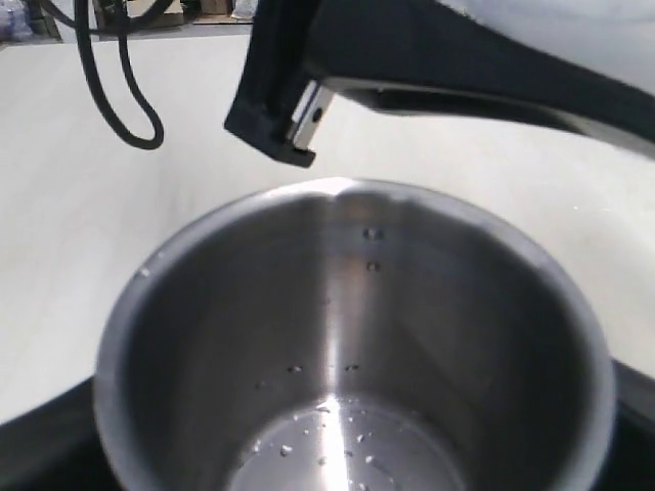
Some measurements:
Q1. In this picture, how far from the camera is the surface at (352,104)?
A) 389 mm B) 978 mm C) 617 mm
A1. A

Q2. Let me know the depth of the surface at (432,124).
A) 701 mm B) 361 mm
A2. B

Q3. Say the depth of the surface at (61,91).
A) 292 mm B) 205 mm C) 592 mm D) 416 mm
A3. D

Q4. Can you see whether the surface at (64,357) or the surface at (374,173) is farther from the camera?
A) the surface at (374,173) B) the surface at (64,357)
A4. A

Q5. At what distance from the camera does the surface at (638,169) appear?
A) 201 mm B) 308 mm
A5. B

Q6. How distant is the surface at (638,169) from the surface at (61,91)?
A) 816 mm B) 425 mm C) 1566 mm
A6. B

